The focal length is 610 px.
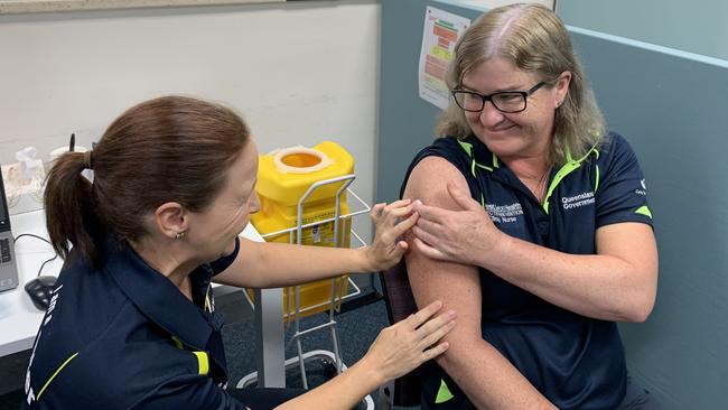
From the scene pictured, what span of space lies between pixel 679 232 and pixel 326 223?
1.07 m

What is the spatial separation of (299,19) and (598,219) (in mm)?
1313

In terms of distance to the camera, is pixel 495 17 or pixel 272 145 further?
pixel 272 145

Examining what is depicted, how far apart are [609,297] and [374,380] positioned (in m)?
0.51

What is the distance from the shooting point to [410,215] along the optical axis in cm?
131

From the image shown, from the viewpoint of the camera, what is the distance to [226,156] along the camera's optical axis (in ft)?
3.32

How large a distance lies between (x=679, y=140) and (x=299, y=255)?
0.95m

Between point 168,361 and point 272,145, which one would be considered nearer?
point 168,361

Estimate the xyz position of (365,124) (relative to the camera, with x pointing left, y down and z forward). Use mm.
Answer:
(-7, -329, 2496)

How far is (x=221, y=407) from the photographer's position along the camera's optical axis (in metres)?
1.03

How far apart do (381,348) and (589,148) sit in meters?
0.67

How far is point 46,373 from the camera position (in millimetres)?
962

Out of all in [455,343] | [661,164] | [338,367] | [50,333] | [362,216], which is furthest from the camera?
[362,216]

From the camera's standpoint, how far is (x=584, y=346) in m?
1.34

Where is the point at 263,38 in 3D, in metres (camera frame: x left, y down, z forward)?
(0.35, -0.59, 2.14)

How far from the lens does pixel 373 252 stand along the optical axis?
4.60 feet

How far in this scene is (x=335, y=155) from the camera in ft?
6.93

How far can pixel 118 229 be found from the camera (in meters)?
1.03

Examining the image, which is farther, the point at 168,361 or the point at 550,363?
the point at 550,363

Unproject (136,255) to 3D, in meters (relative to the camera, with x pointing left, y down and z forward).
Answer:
(0.39, 0.09, 1.04)

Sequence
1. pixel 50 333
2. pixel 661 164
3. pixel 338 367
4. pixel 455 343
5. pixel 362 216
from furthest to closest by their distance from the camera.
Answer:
pixel 362 216, pixel 338 367, pixel 661 164, pixel 455 343, pixel 50 333

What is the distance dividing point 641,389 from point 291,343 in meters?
1.23

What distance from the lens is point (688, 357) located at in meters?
1.56
